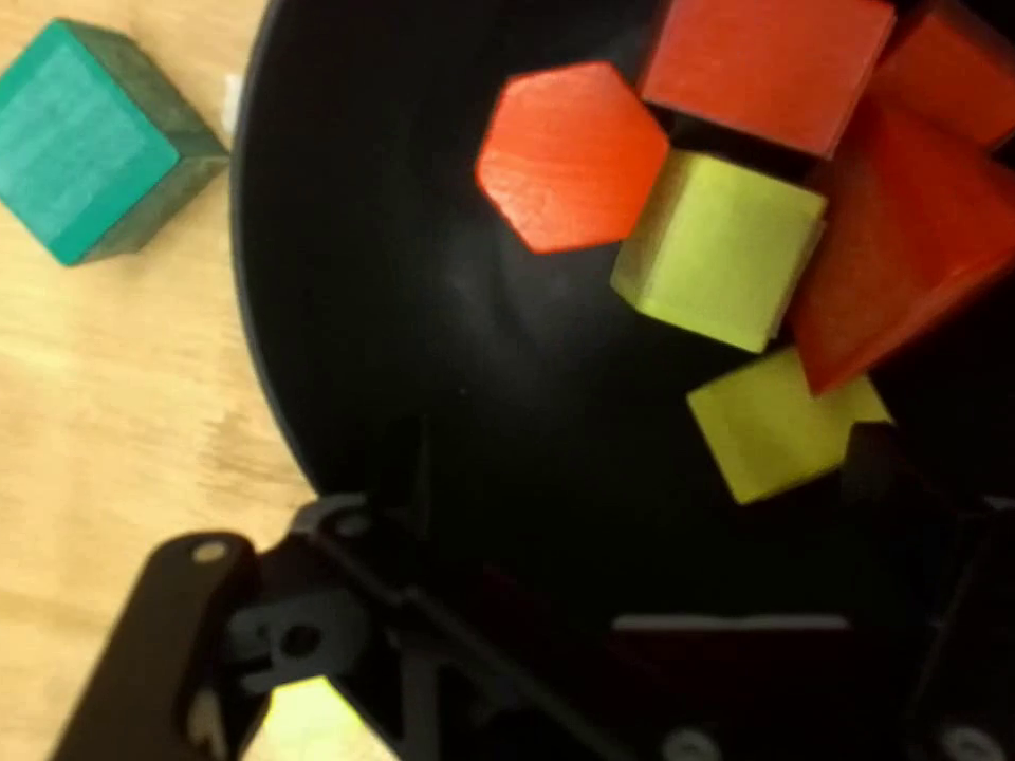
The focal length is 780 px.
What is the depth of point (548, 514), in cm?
17.3
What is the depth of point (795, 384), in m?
0.174
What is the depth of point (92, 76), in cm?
16.3
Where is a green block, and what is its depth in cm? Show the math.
Location: (72, 148)
Opposite edges: (12, 215), (161, 72)
Size in pixels = sqrt((161 - 12)^2 + (215 - 72)^2) = 207 px
Actual size: about 4.7 cm
Distance from the camera = focal length * actual size / size in pixels = 780 * 4.7 / 207 = 17.7 cm
